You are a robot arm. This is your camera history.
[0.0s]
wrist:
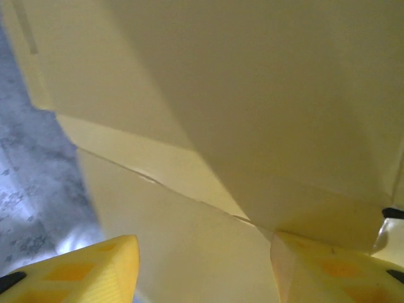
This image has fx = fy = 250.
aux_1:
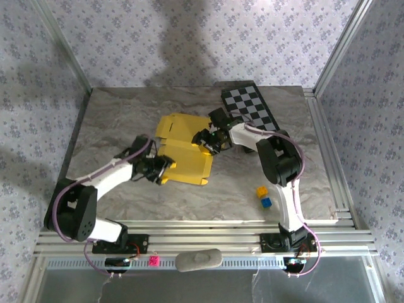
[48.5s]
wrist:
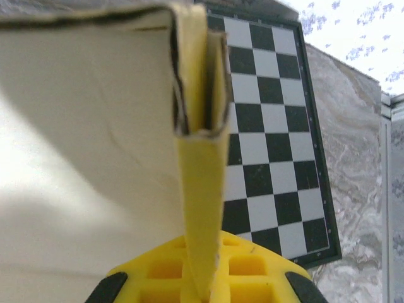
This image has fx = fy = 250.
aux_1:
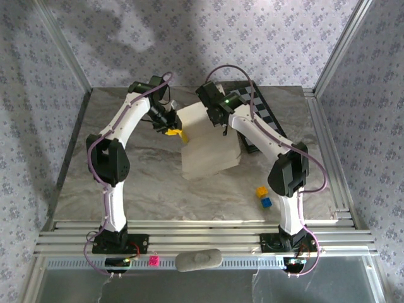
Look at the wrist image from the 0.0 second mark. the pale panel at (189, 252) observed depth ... 143 mm
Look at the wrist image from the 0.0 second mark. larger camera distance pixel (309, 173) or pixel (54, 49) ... Pixel (54, 49)
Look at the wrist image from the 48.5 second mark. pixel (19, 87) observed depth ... 184 mm
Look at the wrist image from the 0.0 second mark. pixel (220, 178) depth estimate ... 101 mm
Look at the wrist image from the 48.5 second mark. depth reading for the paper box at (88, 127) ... 198 mm
